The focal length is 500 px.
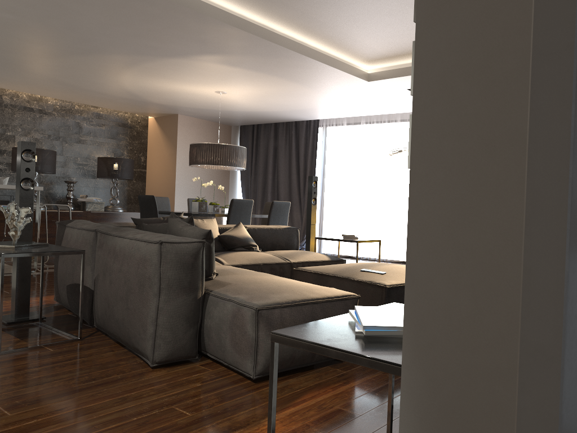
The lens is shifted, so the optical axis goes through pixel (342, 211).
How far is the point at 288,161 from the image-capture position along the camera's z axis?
973cm

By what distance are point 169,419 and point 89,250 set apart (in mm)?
1845

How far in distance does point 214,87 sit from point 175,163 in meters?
2.68

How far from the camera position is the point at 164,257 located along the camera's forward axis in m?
2.60

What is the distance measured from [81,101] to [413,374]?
897 centimetres

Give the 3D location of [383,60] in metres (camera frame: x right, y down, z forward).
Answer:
(0.48, -1.81, 5.92)

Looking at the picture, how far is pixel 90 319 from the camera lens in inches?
133

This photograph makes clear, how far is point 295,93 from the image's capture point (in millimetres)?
7046

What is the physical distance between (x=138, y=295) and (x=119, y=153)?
7.31 metres

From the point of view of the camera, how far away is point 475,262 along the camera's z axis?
0.69 m

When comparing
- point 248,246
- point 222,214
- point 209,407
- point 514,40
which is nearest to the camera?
point 514,40

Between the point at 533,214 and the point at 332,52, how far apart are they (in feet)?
18.7

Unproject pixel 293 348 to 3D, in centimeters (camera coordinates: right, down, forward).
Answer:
(-25, 71, 256)

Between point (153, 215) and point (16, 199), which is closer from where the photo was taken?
point (16, 199)

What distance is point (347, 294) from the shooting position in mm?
2888

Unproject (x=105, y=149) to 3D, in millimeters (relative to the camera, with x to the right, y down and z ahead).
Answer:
(-4295, -1127, 8951)

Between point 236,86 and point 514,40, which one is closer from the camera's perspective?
point 514,40

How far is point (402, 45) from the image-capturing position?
17.7ft

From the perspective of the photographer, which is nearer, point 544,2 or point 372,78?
point 544,2

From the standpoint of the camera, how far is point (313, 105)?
780 centimetres

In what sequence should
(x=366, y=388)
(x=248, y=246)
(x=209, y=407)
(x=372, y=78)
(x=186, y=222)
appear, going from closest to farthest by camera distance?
1. (x=209, y=407)
2. (x=366, y=388)
3. (x=186, y=222)
4. (x=248, y=246)
5. (x=372, y=78)

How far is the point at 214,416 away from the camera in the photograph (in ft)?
6.76

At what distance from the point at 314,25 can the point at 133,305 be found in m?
3.33
